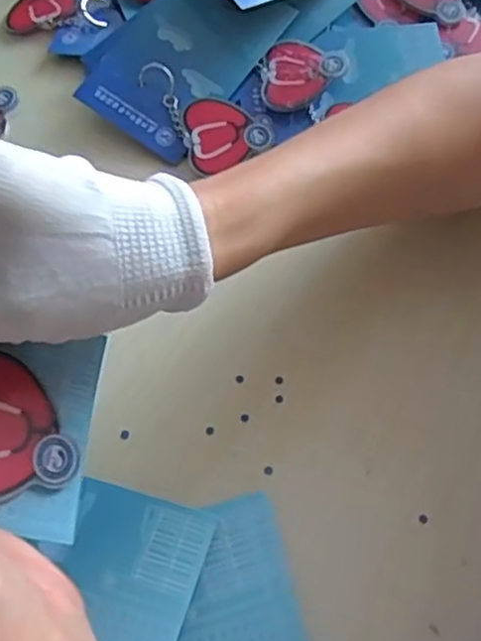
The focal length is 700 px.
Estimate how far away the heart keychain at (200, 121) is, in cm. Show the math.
Opposite edges: (139, 74), (274, 144)
Actual size ≈ 9.3 cm
Apparent size = sqrt((274 - 139)^2 + (144 - 74)^2) = 152 px
Depth = focal length * actual size / apparent size = 700 * 9.3 / 152 = 42.8 cm
